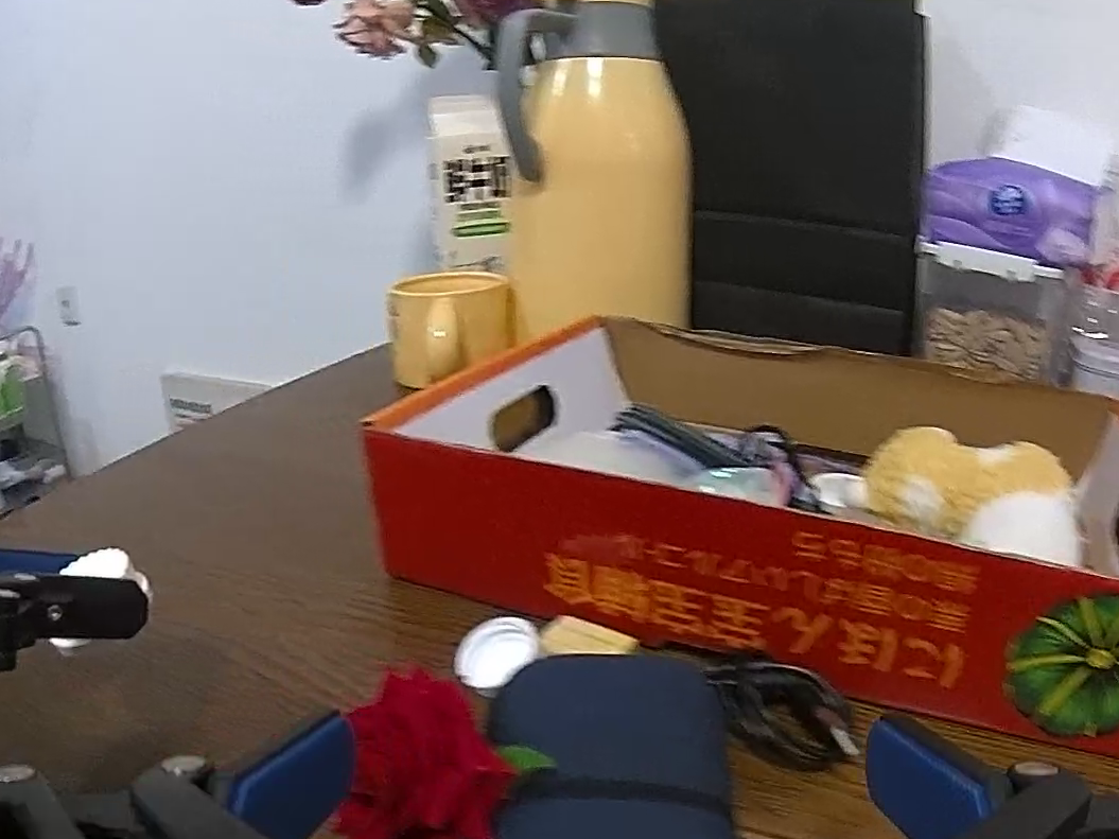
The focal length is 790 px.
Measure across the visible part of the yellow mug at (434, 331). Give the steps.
Physical span ≈ 9.7 cm
Edges: (388, 336), (513, 323)
Span in pixels = √((513 − 388)² + (336 − 323)²) = 126 px
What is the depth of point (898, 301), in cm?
58.5
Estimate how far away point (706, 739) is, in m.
0.219
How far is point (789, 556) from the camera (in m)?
0.251
